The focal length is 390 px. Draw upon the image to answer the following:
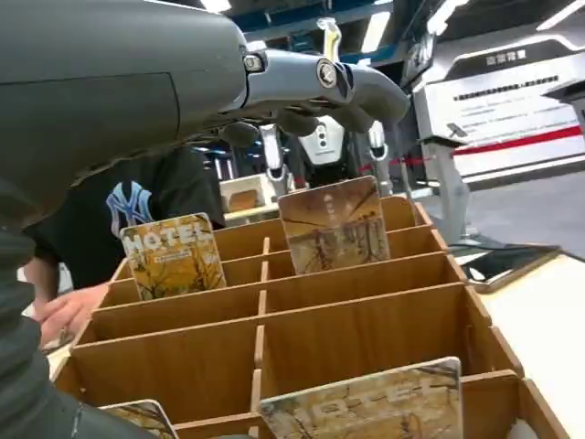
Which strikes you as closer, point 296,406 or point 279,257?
point 296,406

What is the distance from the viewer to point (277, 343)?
0.519 feet

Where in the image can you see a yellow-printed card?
(173,257)

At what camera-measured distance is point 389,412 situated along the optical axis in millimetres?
93

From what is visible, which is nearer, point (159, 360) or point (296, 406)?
point (296, 406)

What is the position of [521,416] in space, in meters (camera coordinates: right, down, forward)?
(0.069, 0.059, 0.114)

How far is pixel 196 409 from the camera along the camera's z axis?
6.47 inches

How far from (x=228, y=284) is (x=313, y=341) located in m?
0.060

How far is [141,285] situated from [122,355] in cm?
4.2

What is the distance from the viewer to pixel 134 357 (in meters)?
0.164

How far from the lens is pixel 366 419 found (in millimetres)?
93

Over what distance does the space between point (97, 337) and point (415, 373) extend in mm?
159

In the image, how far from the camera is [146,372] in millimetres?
164

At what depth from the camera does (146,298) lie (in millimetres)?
199

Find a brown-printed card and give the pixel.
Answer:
(339, 226)

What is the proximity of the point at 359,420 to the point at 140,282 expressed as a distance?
141 millimetres

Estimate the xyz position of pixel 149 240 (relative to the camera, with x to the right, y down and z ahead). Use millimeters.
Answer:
(-70, 10, 195)

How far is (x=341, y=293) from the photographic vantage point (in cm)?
17.4
